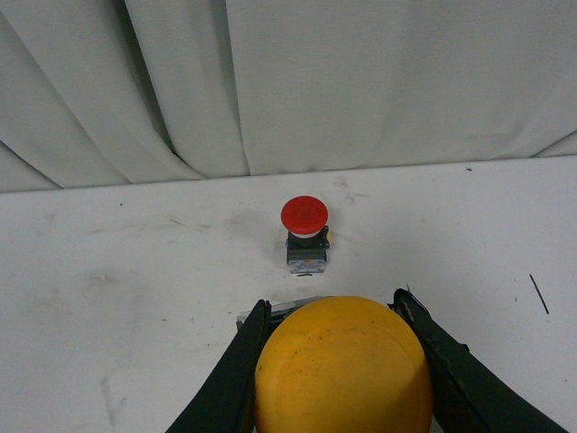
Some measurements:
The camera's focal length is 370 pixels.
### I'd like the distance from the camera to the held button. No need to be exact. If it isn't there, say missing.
Roughly 0.29 m

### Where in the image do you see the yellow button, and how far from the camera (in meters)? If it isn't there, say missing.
x=342, y=371, 0.07 m

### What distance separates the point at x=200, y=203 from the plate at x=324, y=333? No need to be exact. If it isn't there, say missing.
missing

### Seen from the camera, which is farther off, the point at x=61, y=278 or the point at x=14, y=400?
The point at x=61, y=278

